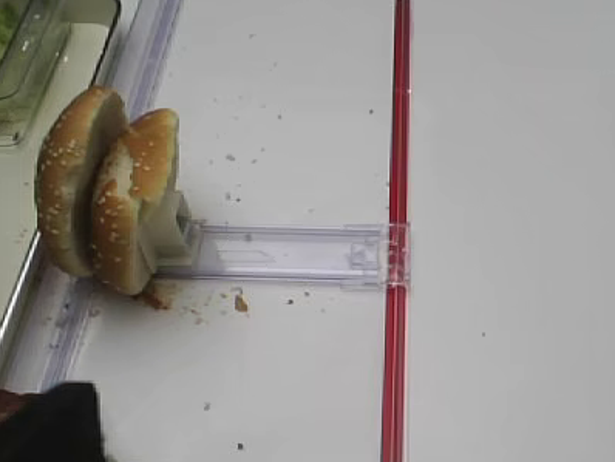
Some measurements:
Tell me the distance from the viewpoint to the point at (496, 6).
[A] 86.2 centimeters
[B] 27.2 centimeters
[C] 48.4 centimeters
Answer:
C
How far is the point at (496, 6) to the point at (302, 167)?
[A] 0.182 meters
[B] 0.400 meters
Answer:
A
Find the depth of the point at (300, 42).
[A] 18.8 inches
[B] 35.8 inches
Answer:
A
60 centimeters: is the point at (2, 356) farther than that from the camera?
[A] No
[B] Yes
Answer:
A
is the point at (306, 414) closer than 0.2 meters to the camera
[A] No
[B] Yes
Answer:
A
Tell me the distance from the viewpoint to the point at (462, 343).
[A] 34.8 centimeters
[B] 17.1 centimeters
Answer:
A
